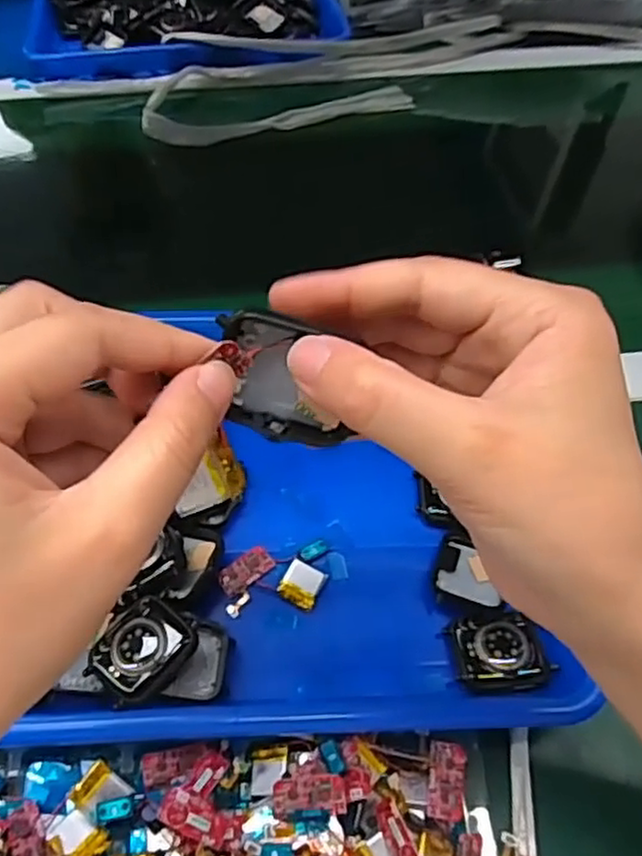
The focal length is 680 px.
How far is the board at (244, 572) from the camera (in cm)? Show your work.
Endpoints: (222, 590), (269, 552)
Physical span ≈ 3.0 cm
Apparent span = √((269 - 222)² + (590 - 552)²) = 60 px
Depth = focal length × physical span / apparent span = 680 × 3.0 / 60 = 34.0 cm
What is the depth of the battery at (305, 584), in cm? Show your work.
Endpoints: (311, 565), (291, 604)
Physical span ≈ 2.2 cm
Apparent span = √((311 - 291)² + (604 - 565)²) = 44 px
Depth = focal length × physical span / apparent span = 680 × 2.2 / 44 = 34.0 cm
